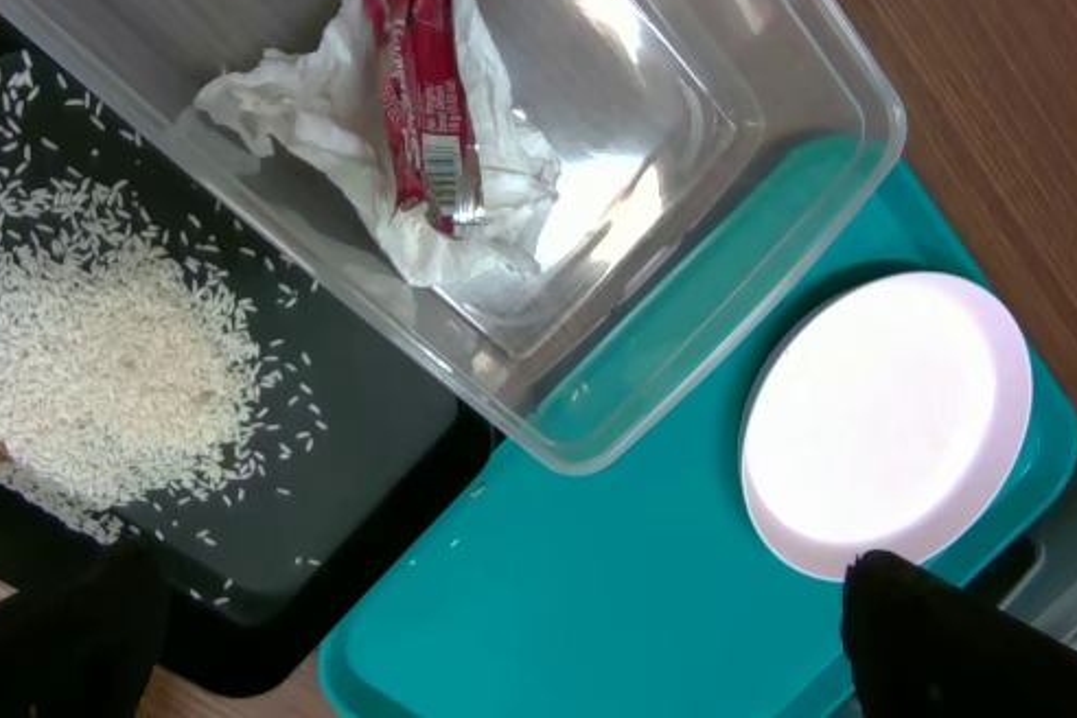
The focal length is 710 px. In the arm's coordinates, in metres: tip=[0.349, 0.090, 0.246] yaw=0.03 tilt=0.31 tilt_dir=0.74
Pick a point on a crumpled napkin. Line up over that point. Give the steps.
Crumpled napkin: pixel (441, 257)
Where the gripper would land: (385, 272)
Gap right in the picture ≈ 0.022 m
Gap up in the picture ≈ 0.008 m
Picture right, in the arm's axes = (cos(yaw), sin(yaw)) = (cos(0.03), sin(0.03)) = (1.000, 0.030)
Picture up, in the arm's axes = (-sin(yaw), cos(yaw)) = (-0.030, 1.000)
Move = gap right * picture right + gap up * picture up = 0.022 * (1.000, 0.030) + 0.008 * (-0.030, 1.000) = (0.022, 0.009) m
Goal = tip + move = (0.349, 0.090) + (0.022, 0.009) = (0.371, 0.099) m
Length of the move = sqrt(0.022^2 + 0.009^2) = 0.024 m
Lined up already (within 0.02 m)? 0.024 >= 0.02, so no
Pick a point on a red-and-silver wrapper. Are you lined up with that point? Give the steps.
Red-and-silver wrapper: pixel (414, 62)
Where the gripper would land: (385, 272)
Gap right in the picture ≈ 0.013 m
Gap up in the picture ≈ 0.085 m
Picture right, in the arm's axes = (cos(yaw), sin(yaw)) = (cos(0.03), sin(0.03)) = (1.000, 0.030)
Picture up, in the arm's axes = (-sin(yaw), cos(yaw)) = (-0.030, 1.000)
Move = gap right * picture right + gap up * picture up = 0.013 * (1.000, 0.030) + 0.085 * (-0.030, 1.000) = (0.010, 0.085) m
Goal = tip + move = (0.349, 0.090) + (0.010, 0.085) = (0.359, 0.175) m
Length of the move = sqrt(0.010^2 + 0.085^2) = 0.086 m
Lined up (within 0.02 m)? 0.086 >= 0.02, so no
